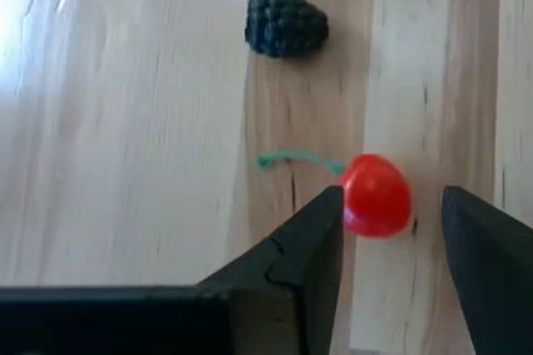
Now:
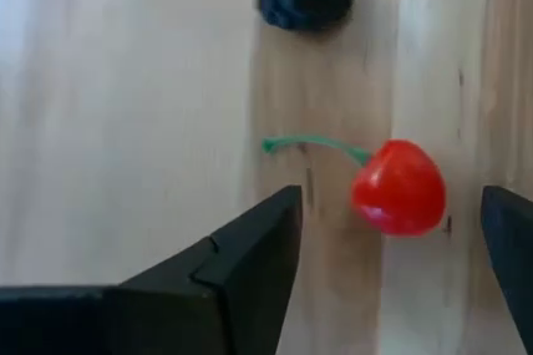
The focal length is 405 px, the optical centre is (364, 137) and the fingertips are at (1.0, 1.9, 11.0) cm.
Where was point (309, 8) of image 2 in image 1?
[289, 40]
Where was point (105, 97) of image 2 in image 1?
[126, 121]
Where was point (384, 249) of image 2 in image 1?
[358, 250]
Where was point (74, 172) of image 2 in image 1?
[100, 186]
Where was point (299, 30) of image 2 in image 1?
[283, 58]
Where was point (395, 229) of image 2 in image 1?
[368, 233]
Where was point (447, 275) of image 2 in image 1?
[414, 273]
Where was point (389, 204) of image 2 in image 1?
[362, 212]
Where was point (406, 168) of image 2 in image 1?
[377, 179]
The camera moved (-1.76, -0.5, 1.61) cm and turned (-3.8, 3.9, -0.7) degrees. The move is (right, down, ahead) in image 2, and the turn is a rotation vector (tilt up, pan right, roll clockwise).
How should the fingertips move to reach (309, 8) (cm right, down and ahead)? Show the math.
Match in image 1: (289, 40)
Lens distortion: small
Corrected for the turn = (289, 40) rotated by (3.8, -3.9, 0.7) degrees = (260, 8)
Disparity in x = 260 - 309 = -49 px
Pixels from centre = 260 - 364 = -104 px
Depth = (focal length * move right - pixels from centre * move ahead) / disparity = (405 * (-1.76) - (-104) * 1.61) / (-49) = (-712.8 - (-167.44)) / (-49) = -545.36 / (-49) = 11.1 cm
Right of the camera = (x - centre x) * depth / focal length = (309 - 364) * 11.1 / 405 = -1.5 cm
Down from the camera = (y - centre y) * depth / focal length = (8 - 137) * 11.1 / 405 = -3.5 cm
Offset = (right, down, depth) - fingertips = (-1.5, -3.5, 11.1) - (1.0, 1.9, 11.0) = (-2.5, -5.4, 0.1) cm
Between the fingers? no
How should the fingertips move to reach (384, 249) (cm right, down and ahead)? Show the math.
Match in image 1: (358, 250)
Lens distortion: small
Corrected for the turn = (358, 250) rotated by (3.8, -3.9, 0.7) degrees = (329, 222)
Disparity in x = 329 - 384 = -55 px
Pixels from centre = 329 - 364 = -35 px
Depth = (focal length * move right - pixels from centre * move ahead) / disparity = (405 * (-1.76) - (-35) * 1.61) / (-55) = (-712.8 - (-56.35)) / (-55) = -656.45 / (-55) = 11.9 cm
Right of the camera = (x - centre x) * depth / focal length = (384 - 364) * 11.9 / 405 = 0.6 cm
Down from the camera = (y - centre y) * depth / focal length = (249 - 137) * 11.9 / 405 = 3.3 cm
Offset = (right, down, depth) - fingertips = (0.6, 3.3, 11.9) - (1.0, 1.9, 11.0) = (-0.4, 1.4, 0.9) cm
Between the fingers? maybe
